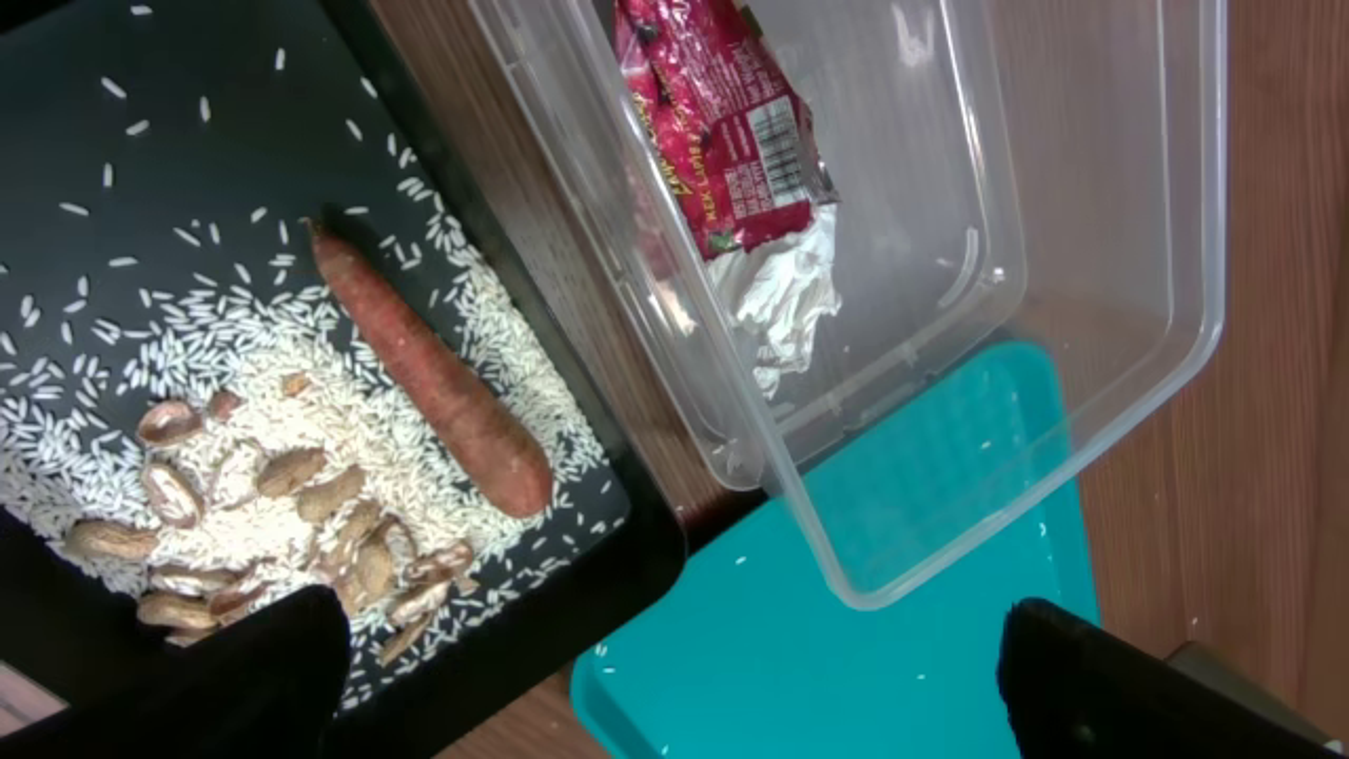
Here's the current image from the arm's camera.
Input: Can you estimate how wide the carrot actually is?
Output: 2.0 cm
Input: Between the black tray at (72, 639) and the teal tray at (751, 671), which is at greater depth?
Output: The teal tray
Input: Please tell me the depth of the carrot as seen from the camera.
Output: 24.4 cm
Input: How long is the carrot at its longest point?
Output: 12.5 cm
